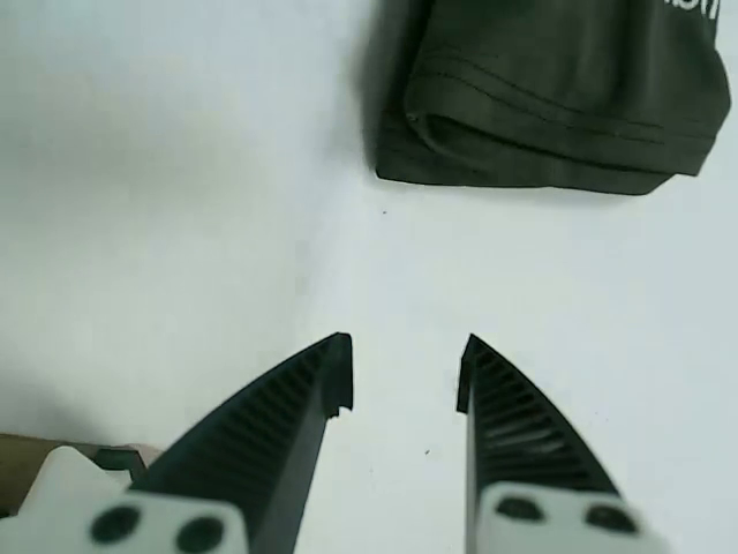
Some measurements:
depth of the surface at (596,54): 7.9 in
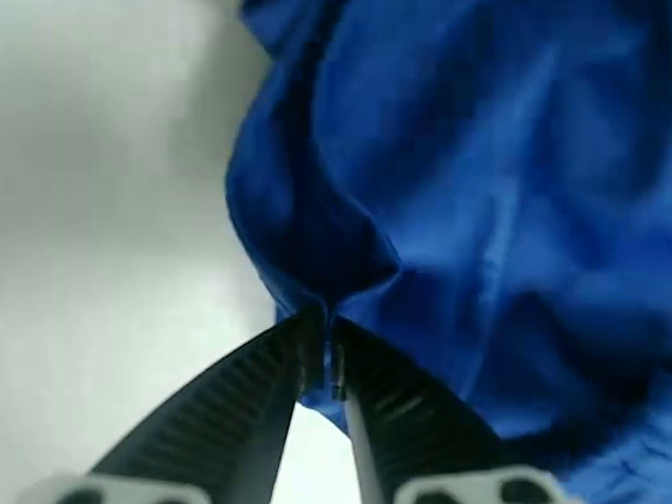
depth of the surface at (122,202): 5.4 in
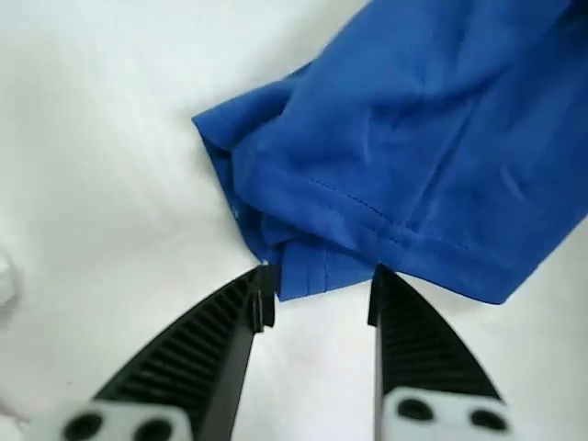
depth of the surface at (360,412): 8.1 in
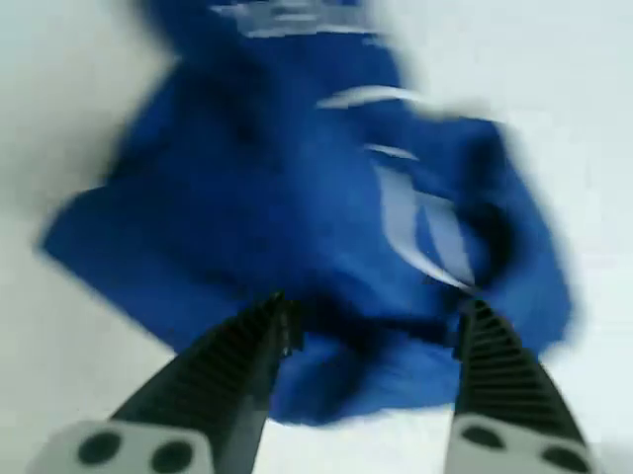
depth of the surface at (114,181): 7.6 in
